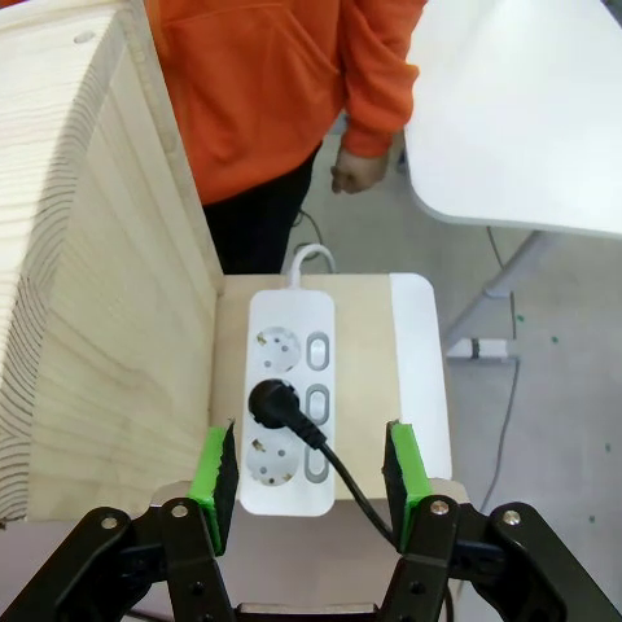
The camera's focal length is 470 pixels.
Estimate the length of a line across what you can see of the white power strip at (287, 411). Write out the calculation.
Actual size ≈ 17.7 cm
Endpoints: (286, 515), (290, 289)
Apparent size = √((290 - 286)² + (515 - 289)²) = 226 px
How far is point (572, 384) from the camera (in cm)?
134.7
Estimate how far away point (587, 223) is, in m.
0.538
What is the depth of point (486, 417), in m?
1.315
